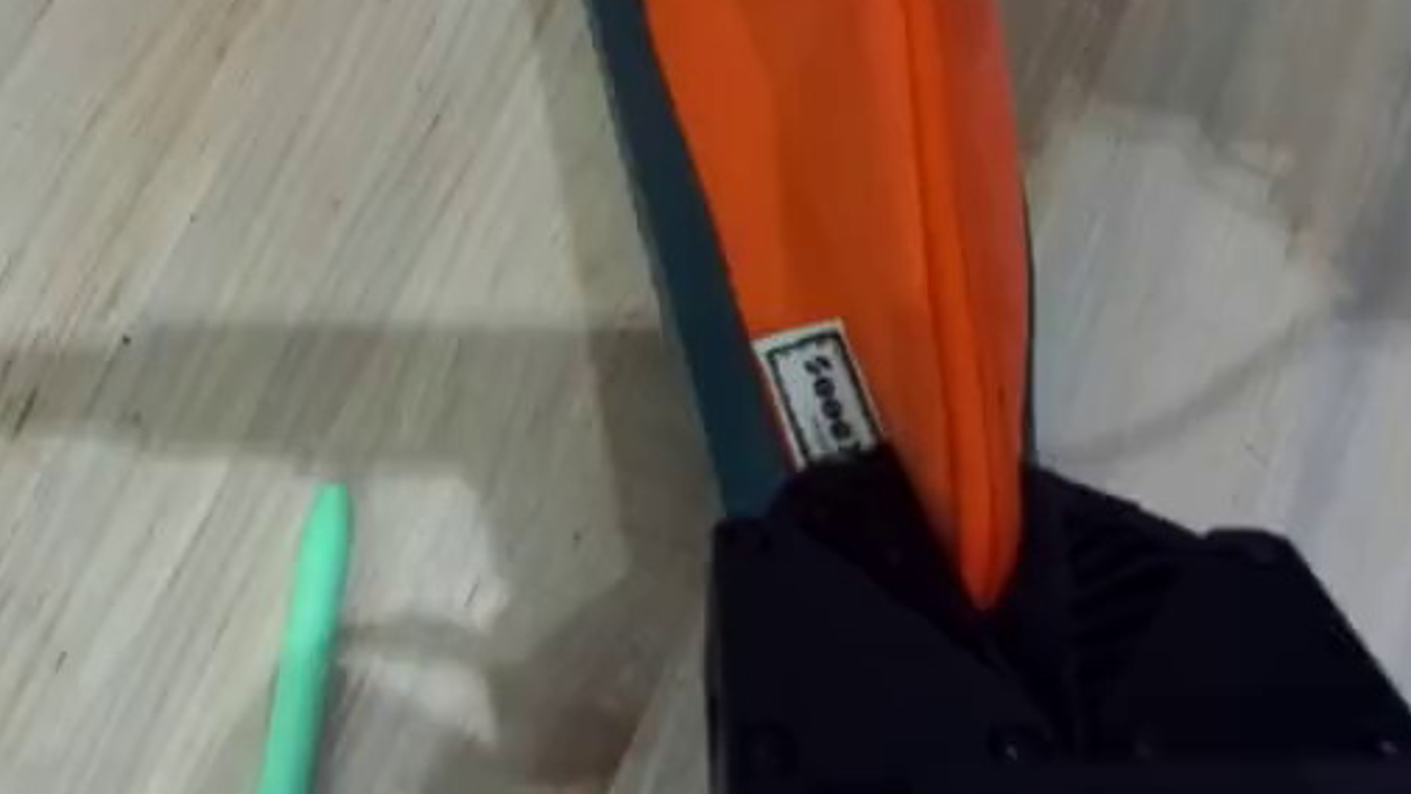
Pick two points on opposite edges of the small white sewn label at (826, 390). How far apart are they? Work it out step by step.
Real size ~ 1.6 cm
Endpoints: (779, 407), (863, 377)
Apparent size = sqrt((863 - 779)**2 + (407 - 377)**2) = 89 px
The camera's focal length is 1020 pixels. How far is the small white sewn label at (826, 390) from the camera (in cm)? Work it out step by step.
Distance = focal length * real size / apparent size = 1020 * 1.6 / 89 = 18.3 cm
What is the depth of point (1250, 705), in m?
0.129
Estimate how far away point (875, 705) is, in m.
0.130
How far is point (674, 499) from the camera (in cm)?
24.1
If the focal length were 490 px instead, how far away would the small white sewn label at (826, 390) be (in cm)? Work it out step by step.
Distance = focal length * real size / apparent size = 490 * 1.6 / 89 = 8.8 cm
